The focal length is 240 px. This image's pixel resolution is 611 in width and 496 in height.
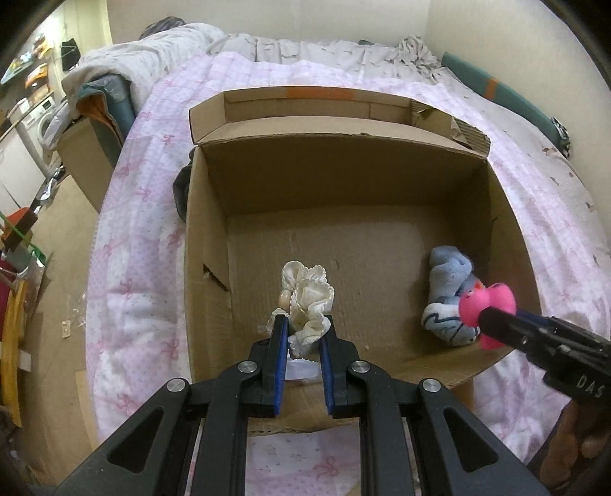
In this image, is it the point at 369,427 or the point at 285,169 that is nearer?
the point at 369,427

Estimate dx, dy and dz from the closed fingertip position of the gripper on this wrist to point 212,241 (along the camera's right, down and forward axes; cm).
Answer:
(-6.7, -4.8, 3.6)

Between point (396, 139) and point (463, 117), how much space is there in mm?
647

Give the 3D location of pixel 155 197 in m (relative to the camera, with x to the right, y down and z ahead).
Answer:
(-0.200, -0.084, 0.266)

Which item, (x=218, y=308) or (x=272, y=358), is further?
(x=218, y=308)

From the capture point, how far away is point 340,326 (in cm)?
20.7

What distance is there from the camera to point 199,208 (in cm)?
13.8

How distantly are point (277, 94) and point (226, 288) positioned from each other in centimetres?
26.3

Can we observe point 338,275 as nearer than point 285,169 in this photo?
No

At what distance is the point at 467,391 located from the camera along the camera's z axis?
15.7 centimetres

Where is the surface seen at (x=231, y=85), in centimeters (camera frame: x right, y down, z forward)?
(-18.0, -43.9, 45.6)

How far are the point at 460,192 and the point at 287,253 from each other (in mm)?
220

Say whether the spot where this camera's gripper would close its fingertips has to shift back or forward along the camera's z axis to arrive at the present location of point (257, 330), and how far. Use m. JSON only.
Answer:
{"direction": "forward", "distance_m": 0.070}

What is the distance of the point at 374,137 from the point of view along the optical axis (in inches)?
6.26

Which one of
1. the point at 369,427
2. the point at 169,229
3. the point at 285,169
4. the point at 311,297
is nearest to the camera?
the point at 369,427

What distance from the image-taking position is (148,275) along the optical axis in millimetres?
219

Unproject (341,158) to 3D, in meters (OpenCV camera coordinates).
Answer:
(0.031, -0.082, 0.178)

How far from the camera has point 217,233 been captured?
18.7 cm

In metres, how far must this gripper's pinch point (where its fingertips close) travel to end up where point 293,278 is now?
0.03

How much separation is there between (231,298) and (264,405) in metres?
0.15

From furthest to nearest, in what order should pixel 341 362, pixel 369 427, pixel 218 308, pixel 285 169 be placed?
pixel 285 169, pixel 218 308, pixel 341 362, pixel 369 427

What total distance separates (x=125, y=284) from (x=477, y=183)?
410mm

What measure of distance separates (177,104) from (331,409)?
524 millimetres

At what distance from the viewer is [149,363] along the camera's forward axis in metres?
0.17

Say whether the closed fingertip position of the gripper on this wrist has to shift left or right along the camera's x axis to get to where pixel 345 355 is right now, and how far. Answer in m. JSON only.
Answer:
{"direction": "right", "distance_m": 0.018}

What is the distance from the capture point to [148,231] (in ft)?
0.80

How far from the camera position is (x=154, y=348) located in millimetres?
181
